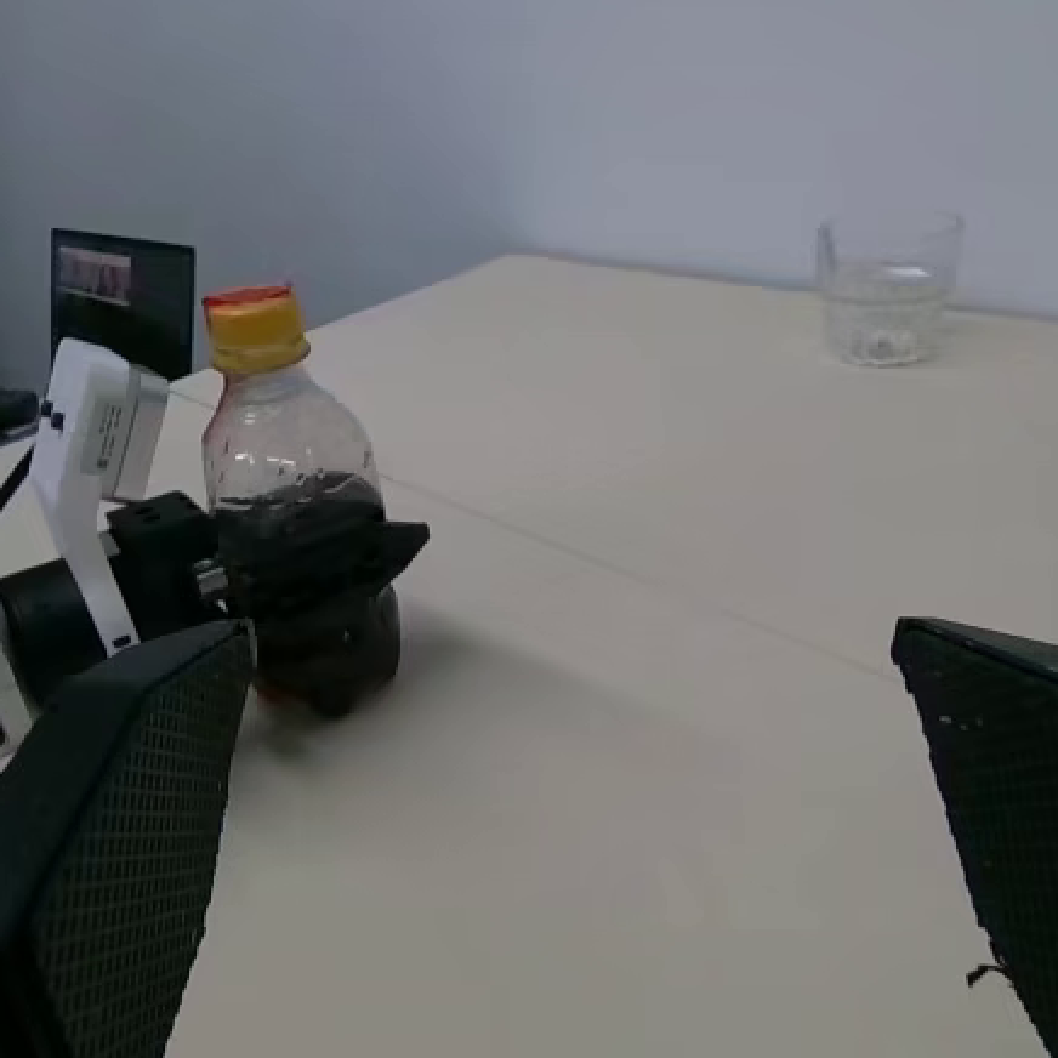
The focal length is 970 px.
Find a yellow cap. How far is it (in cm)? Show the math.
Position in the image: (256, 321)
Edge pixels: (208, 337), (302, 324)
Size in pixels = √((302 - 208)² + (337 - 324)²) = 95 px
Actual size ≈ 3.2 cm
Depth = focal length · actual size / size in pixels = 970 · 3.2 / 95 = 32.7 cm
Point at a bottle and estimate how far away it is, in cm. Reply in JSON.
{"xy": [287, 454], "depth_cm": 33.7}
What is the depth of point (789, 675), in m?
0.373
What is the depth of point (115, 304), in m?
1.007
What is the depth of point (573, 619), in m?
0.424
